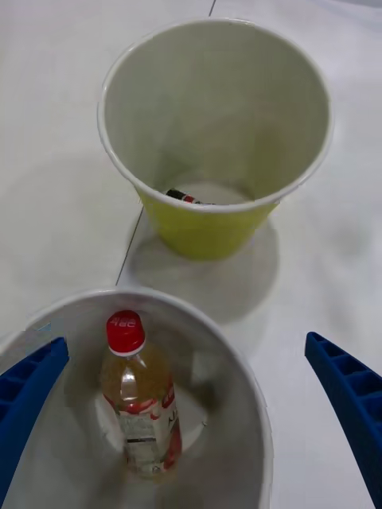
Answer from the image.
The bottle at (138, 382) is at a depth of 28cm.
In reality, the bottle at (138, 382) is 6cm wide.
